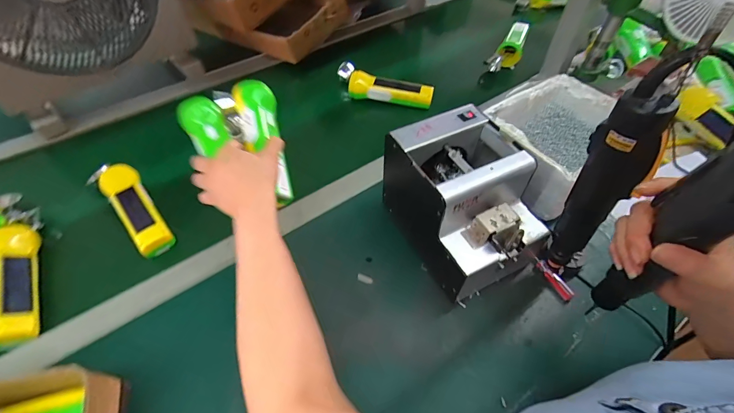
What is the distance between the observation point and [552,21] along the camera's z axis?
1.096 m

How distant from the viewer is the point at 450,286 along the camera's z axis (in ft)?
1.472

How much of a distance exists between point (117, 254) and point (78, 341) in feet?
0.785

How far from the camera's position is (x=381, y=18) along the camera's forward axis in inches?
37.75

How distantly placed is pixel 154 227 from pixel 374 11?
90.1 cm

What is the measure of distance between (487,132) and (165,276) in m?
0.460

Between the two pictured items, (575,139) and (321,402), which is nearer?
(321,402)

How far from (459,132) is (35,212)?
619 mm

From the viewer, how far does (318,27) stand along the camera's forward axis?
0.807 m

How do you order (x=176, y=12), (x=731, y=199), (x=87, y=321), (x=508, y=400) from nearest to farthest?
(x=731, y=199)
(x=508, y=400)
(x=87, y=321)
(x=176, y=12)

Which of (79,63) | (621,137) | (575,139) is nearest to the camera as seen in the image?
(621,137)

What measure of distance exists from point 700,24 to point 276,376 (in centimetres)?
66.3

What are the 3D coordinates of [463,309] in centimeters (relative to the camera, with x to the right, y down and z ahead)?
(12.0, 12.7, 43.3)

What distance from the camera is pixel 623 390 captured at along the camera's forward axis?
0.856 feet

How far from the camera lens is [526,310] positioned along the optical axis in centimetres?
43.4

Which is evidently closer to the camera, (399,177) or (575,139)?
(399,177)

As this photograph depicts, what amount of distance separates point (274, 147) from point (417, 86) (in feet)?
1.264

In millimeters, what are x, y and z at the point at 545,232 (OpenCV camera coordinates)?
(208, 31, 408)

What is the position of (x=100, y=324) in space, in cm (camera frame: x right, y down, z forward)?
(-32.2, 14.3, 42.0)

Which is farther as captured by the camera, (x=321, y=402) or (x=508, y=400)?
(x=508, y=400)

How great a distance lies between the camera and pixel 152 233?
1.574 feet

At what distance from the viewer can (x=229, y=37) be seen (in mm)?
844

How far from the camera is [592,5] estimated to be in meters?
0.662
